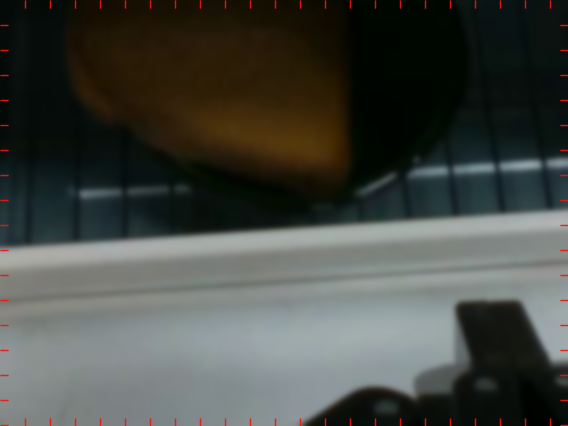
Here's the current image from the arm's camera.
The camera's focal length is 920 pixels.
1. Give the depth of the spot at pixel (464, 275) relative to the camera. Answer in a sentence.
It's about 0.494 m away.
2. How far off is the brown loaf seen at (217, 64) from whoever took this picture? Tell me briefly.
Around 0.421 m.
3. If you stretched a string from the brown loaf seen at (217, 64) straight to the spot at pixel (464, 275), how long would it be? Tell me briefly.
About 0.178 m apart.
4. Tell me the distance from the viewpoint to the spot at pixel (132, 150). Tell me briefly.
Roughly 0.523 m from the viewpoint.
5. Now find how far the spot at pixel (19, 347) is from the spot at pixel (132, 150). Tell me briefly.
Looks like 0.123 m.
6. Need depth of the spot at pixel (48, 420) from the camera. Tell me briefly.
Somewhere near 0.492 m.
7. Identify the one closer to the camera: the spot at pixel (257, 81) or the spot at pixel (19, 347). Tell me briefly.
the spot at pixel (257, 81)
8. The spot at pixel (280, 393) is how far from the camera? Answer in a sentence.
Its depth is about 0.487 m.
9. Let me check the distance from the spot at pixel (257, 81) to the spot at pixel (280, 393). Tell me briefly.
About 0.167 m.
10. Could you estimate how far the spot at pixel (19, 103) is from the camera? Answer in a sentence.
It's 0.528 m away.
